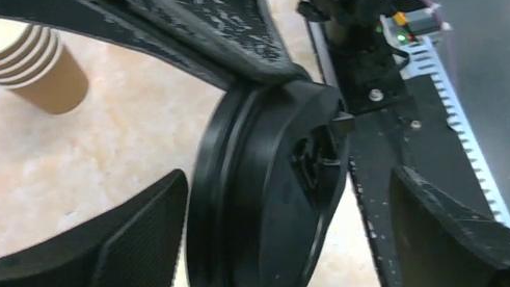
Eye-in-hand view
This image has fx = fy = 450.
1. Give the straight-line distance between the black round lid and the tool tip. (Unit: cm) No need to be exact. Just the number.
3
